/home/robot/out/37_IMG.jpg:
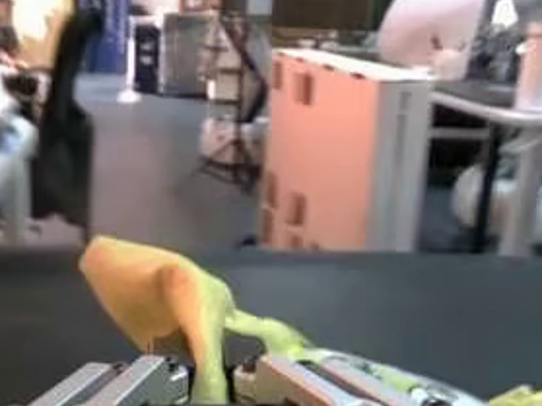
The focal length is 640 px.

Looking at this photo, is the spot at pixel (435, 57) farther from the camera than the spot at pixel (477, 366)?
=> Yep.
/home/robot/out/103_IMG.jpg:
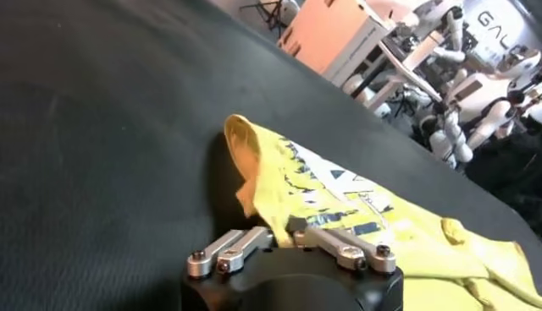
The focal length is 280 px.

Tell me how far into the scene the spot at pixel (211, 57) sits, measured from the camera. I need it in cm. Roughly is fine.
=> 34
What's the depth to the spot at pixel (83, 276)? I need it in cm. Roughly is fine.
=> 14
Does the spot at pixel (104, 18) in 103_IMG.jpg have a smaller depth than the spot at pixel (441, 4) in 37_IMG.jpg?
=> Yep.
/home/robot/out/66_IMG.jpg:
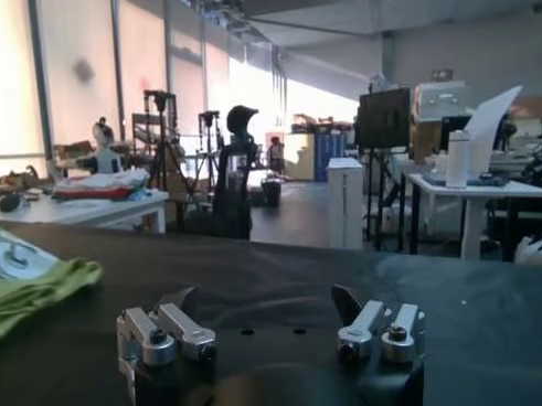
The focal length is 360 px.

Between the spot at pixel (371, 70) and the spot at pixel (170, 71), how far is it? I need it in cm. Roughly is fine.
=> 368
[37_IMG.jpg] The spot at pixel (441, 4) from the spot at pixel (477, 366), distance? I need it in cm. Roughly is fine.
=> 238
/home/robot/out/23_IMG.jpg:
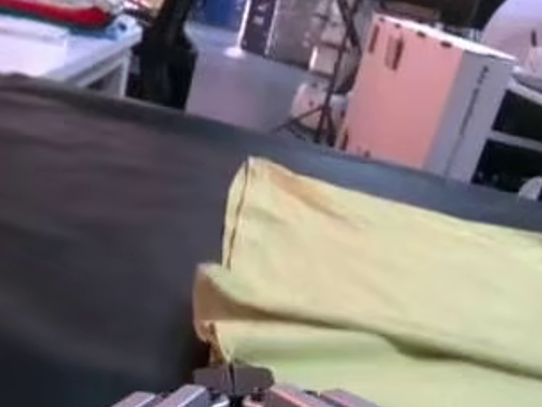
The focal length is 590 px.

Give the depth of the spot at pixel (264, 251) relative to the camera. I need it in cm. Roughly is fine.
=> 37
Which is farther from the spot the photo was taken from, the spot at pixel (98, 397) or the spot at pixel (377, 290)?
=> spot at pixel (377, 290)
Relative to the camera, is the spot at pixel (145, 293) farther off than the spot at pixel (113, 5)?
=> Nope.
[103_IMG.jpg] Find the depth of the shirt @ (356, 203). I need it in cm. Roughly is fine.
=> 30
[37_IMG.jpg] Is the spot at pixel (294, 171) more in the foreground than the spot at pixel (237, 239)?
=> Yep.
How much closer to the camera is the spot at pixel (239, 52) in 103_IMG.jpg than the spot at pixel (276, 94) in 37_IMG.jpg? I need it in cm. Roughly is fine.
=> 137
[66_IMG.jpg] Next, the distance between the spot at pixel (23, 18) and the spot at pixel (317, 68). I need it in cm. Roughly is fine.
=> 495
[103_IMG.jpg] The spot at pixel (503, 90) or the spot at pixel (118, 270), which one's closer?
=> spot at pixel (118, 270)
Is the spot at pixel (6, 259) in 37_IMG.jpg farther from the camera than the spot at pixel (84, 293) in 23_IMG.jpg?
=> Yep.
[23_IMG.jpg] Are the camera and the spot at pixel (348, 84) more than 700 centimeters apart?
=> Nope.
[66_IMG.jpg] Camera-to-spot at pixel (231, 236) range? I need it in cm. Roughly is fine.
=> 213
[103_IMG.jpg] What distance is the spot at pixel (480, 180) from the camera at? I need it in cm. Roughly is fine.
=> 271
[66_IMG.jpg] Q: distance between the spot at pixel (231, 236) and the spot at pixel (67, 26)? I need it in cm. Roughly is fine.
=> 357
